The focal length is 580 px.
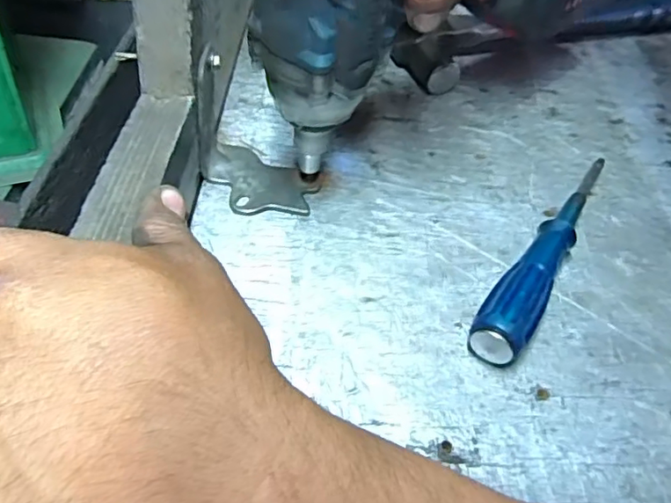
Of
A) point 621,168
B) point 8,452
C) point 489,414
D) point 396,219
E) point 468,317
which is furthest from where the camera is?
point 621,168

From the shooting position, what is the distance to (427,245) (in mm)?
352

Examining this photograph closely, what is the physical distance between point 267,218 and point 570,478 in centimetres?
20.6

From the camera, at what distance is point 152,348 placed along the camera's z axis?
14.5 cm

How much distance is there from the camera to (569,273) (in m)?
0.354

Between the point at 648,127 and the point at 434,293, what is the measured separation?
263 millimetres

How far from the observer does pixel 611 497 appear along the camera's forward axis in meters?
0.264

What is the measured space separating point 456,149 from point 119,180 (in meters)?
0.251

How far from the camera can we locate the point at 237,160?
1.228 ft

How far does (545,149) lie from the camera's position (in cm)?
43.4

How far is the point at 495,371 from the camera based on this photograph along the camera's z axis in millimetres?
299

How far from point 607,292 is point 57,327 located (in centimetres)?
30.4

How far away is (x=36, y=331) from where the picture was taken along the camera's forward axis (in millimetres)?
142

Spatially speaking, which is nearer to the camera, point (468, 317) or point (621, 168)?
point (468, 317)

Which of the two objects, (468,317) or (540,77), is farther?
(540,77)

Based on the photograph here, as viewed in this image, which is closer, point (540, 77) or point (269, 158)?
point (269, 158)

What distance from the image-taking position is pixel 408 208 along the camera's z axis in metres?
0.372

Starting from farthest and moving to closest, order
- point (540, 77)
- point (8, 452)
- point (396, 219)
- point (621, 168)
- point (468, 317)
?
point (540, 77) → point (621, 168) → point (396, 219) → point (468, 317) → point (8, 452)

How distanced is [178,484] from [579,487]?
204 mm

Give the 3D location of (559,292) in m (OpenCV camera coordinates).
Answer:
(0.128, 0.024, 0.343)

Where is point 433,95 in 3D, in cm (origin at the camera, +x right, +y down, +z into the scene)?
(7.5, -12.1, 46.0)

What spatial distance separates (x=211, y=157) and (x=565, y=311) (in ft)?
0.750

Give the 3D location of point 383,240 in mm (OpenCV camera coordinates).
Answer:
(29, -6, 351)
